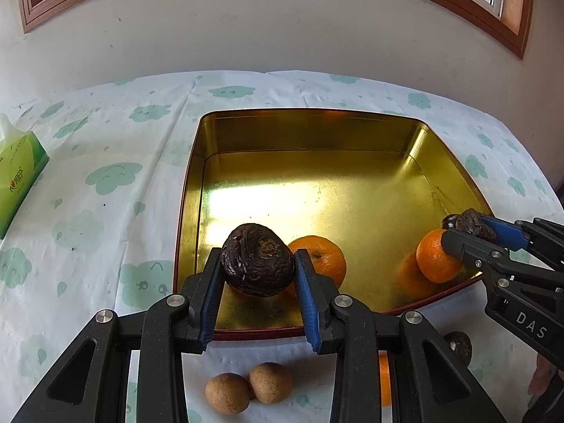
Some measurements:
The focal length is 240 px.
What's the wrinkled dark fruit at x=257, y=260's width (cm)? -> 3.5 cm.
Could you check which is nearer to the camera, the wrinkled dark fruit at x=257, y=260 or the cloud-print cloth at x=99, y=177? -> The wrinkled dark fruit.
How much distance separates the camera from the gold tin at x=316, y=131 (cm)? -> 22.7 cm.
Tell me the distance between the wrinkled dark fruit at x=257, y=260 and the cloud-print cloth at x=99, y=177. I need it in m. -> 0.209 m.
